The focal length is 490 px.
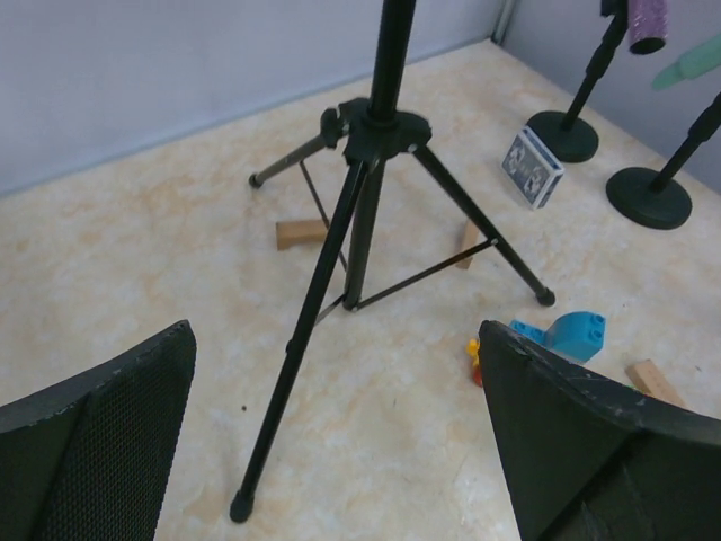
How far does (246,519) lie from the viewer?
396 millimetres

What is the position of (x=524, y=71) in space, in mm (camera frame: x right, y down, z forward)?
(289, -352, 872)

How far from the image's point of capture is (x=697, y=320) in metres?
0.576

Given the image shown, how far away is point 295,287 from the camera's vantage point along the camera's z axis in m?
0.547

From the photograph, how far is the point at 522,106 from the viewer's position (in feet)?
2.647

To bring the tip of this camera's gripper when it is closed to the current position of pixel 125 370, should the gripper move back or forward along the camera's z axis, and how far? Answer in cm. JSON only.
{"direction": "back", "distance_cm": 5.0}

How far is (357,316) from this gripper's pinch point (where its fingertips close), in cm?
38.6

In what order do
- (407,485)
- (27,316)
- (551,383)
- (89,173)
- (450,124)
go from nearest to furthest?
(551,383) → (407,485) → (27,316) → (89,173) → (450,124)

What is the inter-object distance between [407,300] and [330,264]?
0.225 metres

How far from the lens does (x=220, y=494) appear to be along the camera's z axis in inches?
16.17

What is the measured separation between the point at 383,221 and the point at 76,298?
0.366m

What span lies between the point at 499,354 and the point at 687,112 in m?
0.821

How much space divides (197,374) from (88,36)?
41.6cm

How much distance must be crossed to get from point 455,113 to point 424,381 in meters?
0.467

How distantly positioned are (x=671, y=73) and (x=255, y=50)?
20.92 inches

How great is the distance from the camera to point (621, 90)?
0.822 m

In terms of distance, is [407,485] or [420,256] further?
[420,256]

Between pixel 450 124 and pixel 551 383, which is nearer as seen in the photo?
pixel 551 383

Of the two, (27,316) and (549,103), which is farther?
(549,103)

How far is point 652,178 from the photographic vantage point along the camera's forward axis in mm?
694

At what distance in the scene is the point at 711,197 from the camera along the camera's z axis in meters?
0.712

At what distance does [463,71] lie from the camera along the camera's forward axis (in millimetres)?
855

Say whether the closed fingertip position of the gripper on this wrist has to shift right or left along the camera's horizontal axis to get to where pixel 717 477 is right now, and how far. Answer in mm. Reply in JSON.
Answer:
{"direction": "right", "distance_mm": 49}

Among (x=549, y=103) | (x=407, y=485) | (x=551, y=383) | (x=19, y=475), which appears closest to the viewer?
(x=19, y=475)

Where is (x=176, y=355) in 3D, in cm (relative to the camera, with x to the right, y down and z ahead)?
(-4.9, 2.3, 12.8)

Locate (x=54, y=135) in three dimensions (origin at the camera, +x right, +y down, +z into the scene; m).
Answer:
(-0.394, -0.173, 0.602)

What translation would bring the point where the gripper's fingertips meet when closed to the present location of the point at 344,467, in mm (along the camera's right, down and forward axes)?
(-8, 157, 287)
